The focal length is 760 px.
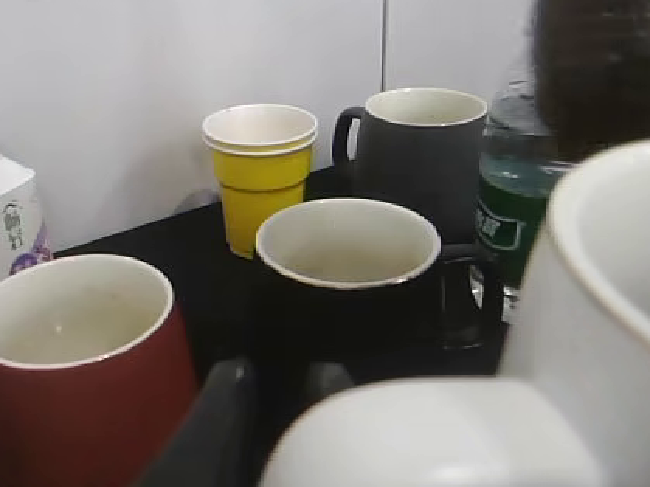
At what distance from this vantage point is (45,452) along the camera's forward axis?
260 millimetres

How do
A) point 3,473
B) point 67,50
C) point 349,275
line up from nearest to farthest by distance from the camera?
point 3,473 → point 349,275 → point 67,50

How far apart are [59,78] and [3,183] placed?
119 millimetres

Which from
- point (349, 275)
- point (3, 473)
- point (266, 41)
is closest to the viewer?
point (3, 473)

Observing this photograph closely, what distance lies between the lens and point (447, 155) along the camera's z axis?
1.536 feet

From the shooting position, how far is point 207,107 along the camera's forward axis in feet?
1.723

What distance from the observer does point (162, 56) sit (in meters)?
0.487

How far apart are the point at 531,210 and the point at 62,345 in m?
0.229

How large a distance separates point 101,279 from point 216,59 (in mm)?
249

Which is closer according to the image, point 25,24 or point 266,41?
point 25,24

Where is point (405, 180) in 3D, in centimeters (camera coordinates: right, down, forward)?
(5.0, -3.9, 47.7)

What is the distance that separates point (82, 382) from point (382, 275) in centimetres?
14.7

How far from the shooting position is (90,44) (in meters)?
0.452

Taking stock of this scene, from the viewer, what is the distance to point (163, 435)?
0.915ft

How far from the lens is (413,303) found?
303 millimetres

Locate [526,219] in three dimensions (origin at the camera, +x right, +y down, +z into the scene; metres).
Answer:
(0.099, -0.012, 0.386)

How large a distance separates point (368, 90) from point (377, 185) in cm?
16.2

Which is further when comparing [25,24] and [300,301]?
[25,24]

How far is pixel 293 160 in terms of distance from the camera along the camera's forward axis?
453 mm

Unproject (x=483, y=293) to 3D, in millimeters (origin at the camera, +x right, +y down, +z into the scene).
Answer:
(77, 25, 385)

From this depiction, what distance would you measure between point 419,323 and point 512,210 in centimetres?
10.9

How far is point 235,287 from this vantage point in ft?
1.460
